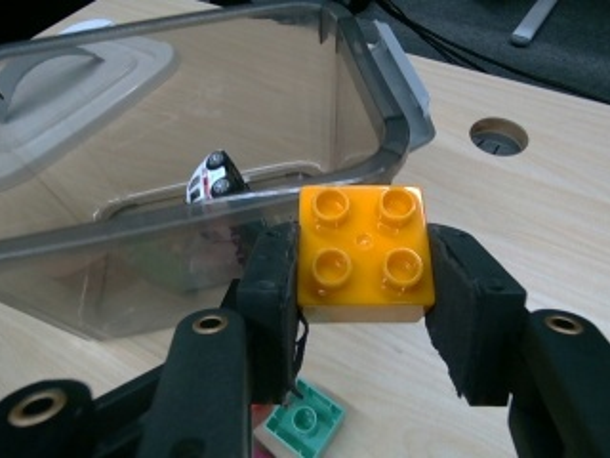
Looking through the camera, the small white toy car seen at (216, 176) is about 291 mm away.
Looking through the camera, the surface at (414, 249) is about 95 mm away.
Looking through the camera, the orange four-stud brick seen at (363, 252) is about 96 mm away.
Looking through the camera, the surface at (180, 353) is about 62 mm away.
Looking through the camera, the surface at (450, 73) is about 412 mm away.
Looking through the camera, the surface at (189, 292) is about 241 mm away.
